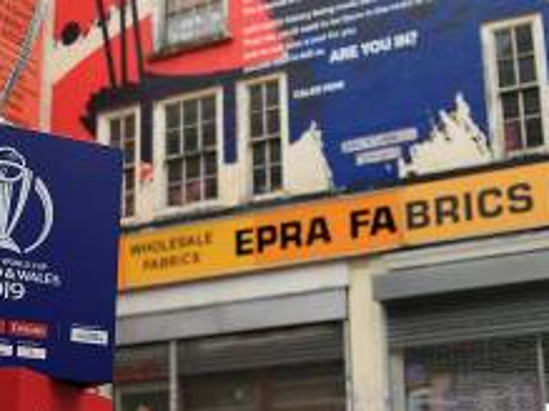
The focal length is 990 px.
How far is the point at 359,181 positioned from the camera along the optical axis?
14.7m

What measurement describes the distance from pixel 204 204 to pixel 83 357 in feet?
42.3

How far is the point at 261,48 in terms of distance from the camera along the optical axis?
16.3 metres

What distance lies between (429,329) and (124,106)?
6.91m

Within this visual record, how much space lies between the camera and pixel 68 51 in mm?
18326

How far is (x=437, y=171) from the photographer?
46.1 ft

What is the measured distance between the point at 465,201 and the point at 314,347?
3.09m

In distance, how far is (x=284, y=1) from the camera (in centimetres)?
1629

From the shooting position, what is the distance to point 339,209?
14573 millimetres

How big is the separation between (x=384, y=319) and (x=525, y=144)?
3.14 metres

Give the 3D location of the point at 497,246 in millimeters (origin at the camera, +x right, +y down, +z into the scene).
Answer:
(3024, 564, 13304)

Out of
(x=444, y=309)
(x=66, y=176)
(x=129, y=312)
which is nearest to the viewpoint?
(x=66, y=176)

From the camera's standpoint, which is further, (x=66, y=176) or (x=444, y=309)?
(x=444, y=309)

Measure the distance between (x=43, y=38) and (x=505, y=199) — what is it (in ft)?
31.8

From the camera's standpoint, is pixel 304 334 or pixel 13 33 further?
pixel 13 33

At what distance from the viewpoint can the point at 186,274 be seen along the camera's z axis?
15.6 meters

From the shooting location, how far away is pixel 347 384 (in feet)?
46.2

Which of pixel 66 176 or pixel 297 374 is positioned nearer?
pixel 66 176

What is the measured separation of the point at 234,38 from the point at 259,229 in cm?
341

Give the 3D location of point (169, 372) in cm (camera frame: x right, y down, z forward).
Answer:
(-166, 265, 1564)

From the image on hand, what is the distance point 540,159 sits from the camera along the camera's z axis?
1330 cm

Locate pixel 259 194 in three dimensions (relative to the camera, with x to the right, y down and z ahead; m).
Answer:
(-0.23, -0.16, 15.63)

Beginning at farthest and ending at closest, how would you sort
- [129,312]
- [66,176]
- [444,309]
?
[129,312]
[444,309]
[66,176]
